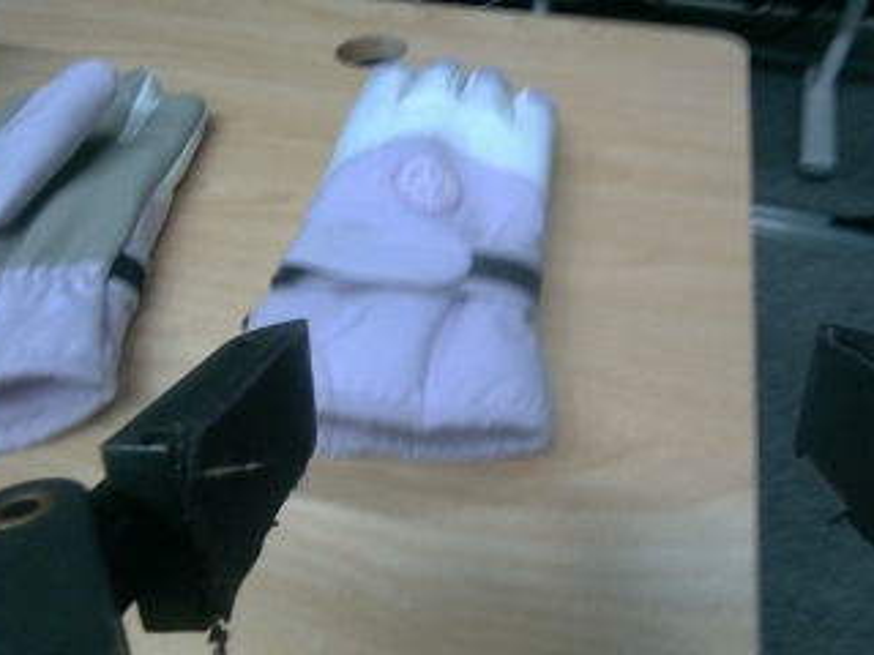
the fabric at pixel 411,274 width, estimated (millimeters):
93
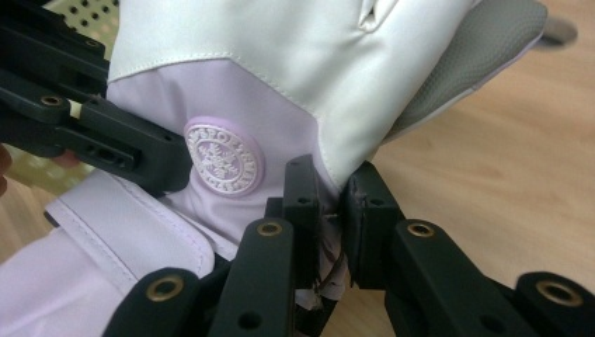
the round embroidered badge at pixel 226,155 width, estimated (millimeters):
21
